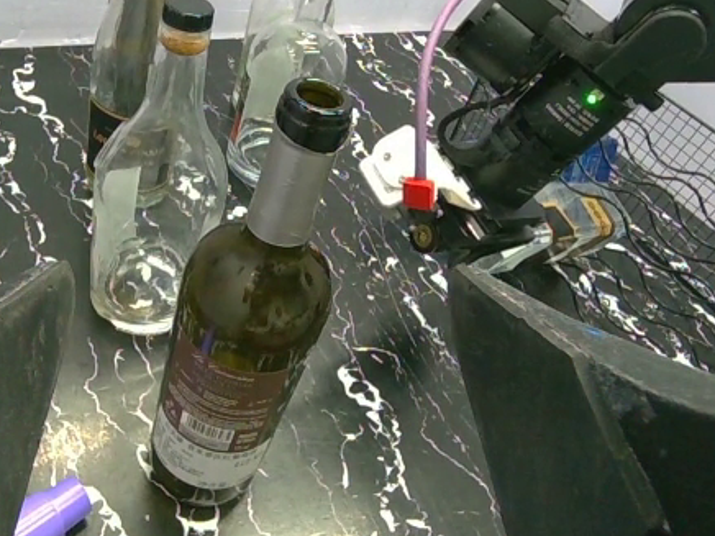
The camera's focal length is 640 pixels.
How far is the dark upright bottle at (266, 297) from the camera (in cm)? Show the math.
Real size ≈ 7.0 cm
Edge pixels: (189, 262), (323, 324)
Apparent size = sqrt((323 - 189)^2 + (324 - 262)^2) = 148 px
Depth = focal length * real size / apparent size = 640 * 7.0 / 148 = 30.3 cm
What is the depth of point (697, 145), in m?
0.81
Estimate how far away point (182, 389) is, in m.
0.33
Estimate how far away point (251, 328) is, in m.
0.29
